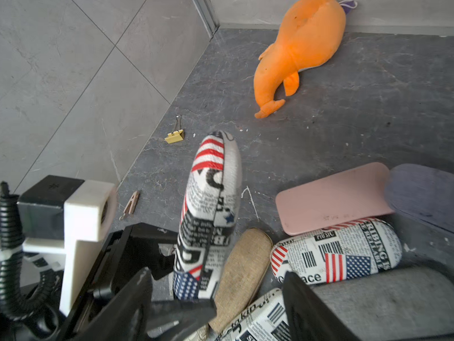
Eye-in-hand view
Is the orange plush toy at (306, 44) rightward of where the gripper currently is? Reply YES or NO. YES.
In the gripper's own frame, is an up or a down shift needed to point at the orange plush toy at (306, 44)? up
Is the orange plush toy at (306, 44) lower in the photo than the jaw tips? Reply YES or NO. NO.
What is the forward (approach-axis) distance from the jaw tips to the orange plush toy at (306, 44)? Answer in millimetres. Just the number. 352
